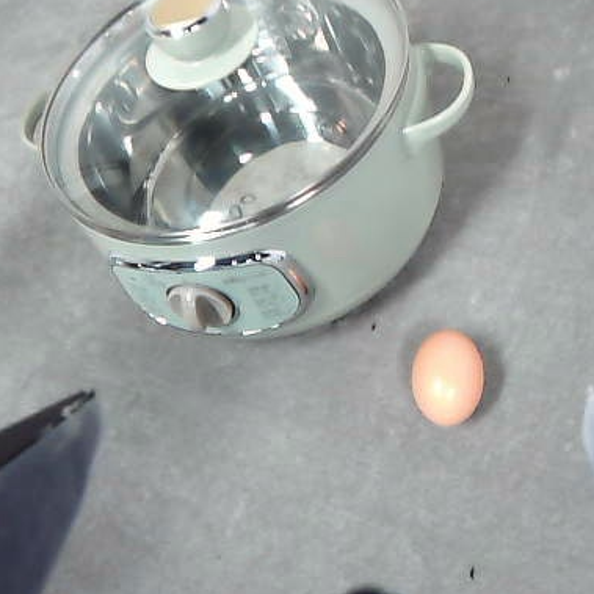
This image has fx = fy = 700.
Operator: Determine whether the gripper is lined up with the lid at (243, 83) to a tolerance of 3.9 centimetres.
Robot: no
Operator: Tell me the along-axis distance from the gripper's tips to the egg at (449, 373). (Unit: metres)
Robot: Roughly 0.24 metres ahead of the tips.
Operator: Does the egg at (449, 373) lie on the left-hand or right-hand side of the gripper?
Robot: Right, no doubt.
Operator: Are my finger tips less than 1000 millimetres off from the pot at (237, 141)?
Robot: yes
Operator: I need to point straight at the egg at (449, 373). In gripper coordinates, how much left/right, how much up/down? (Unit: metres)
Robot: It's 0.05 metres to the right and 0.13 metres down in the gripper's frame.
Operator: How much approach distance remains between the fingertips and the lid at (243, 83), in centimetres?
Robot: The lid at (243, 83): 42 centimetres.
